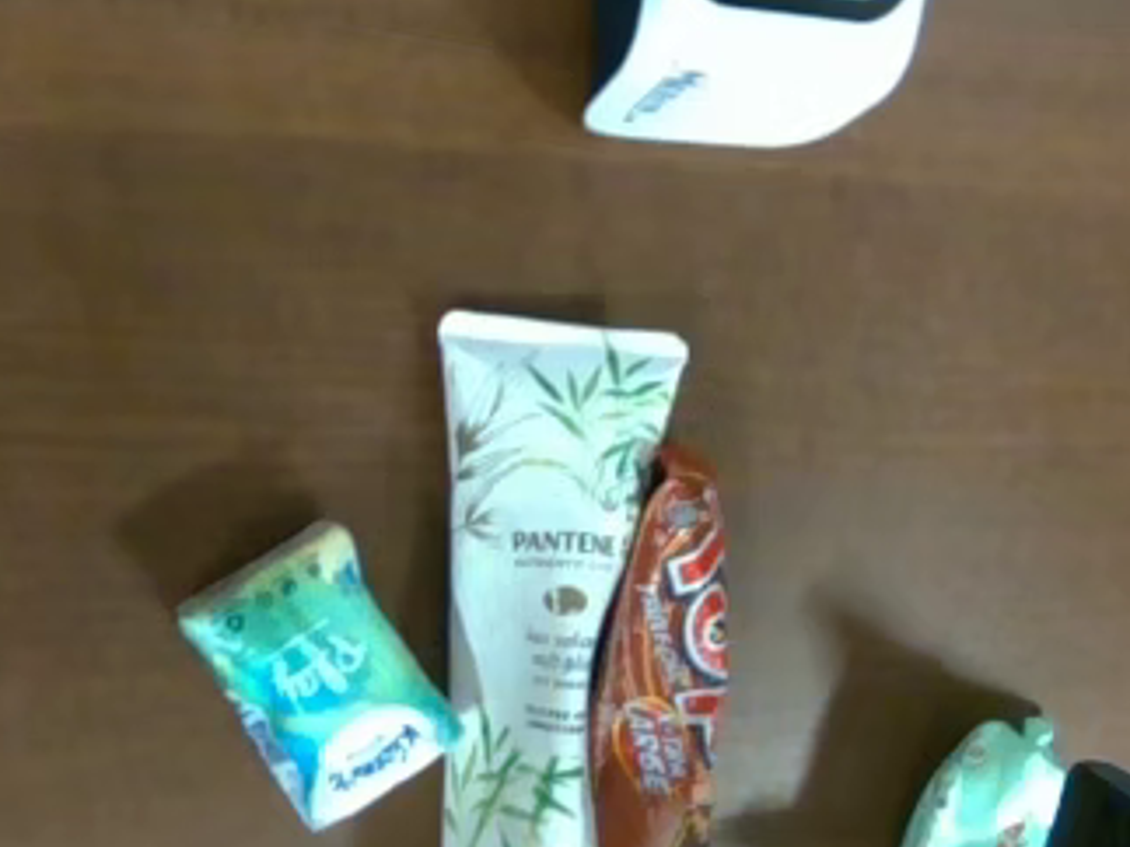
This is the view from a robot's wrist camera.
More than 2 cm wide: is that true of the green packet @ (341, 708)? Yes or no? yes
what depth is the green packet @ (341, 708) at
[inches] It's 12.2 in away.
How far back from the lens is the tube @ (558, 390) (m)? Its depth is about 0.340 m.
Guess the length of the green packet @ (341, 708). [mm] Around 74 mm long.
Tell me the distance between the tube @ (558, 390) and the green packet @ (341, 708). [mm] Approximately 111 mm.
